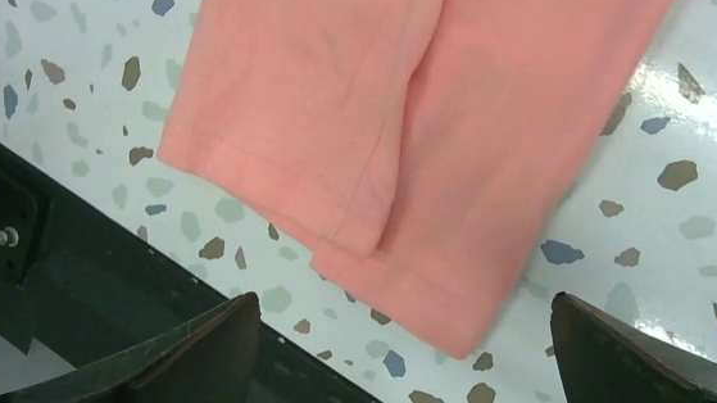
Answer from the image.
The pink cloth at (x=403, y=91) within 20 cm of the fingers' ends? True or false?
True.
